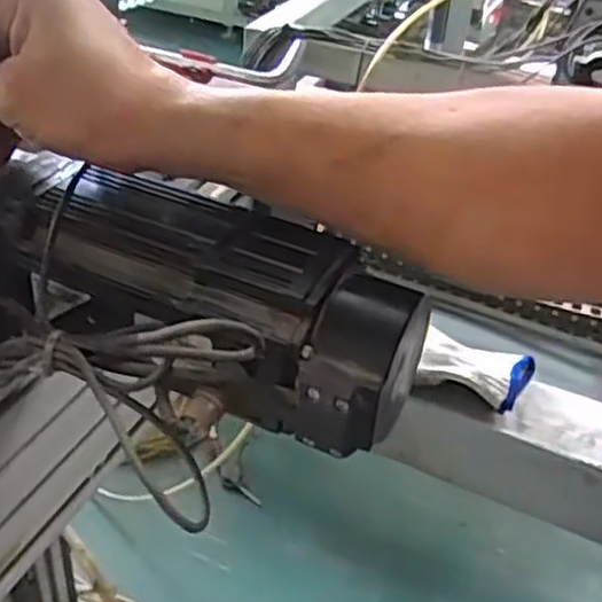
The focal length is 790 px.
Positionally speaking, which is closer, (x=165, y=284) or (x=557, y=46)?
(x=165, y=284)

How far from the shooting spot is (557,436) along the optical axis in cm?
67.0

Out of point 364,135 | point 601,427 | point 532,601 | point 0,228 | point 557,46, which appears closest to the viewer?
point 364,135

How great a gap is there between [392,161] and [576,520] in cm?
46.1

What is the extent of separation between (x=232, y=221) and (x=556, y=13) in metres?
1.29

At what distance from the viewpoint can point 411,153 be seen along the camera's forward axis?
1.071ft

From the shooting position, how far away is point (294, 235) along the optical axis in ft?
1.18

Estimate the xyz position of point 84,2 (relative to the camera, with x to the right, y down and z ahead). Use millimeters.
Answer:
(-95, -130, 333)

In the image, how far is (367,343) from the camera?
0.34m

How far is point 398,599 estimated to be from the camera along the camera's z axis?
1.81 metres

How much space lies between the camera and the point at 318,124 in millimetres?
332

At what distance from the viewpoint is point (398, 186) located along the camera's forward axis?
13.09 inches

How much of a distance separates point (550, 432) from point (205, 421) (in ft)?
1.43

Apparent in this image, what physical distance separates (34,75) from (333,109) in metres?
0.13

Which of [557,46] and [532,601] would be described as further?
[532,601]

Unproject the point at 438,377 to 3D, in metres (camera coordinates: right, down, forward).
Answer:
(0.116, 0.064, 0.682)

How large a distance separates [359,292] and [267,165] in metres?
0.07

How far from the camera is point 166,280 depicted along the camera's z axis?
346 millimetres

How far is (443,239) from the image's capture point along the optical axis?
34.1 centimetres

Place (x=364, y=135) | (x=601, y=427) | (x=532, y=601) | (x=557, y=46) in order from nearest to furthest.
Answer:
(x=364, y=135)
(x=601, y=427)
(x=557, y=46)
(x=532, y=601)

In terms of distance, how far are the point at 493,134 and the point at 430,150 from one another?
0.03m

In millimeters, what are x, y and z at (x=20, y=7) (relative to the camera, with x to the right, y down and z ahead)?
(-121, -127, 328)

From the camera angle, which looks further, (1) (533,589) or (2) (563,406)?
(1) (533,589)
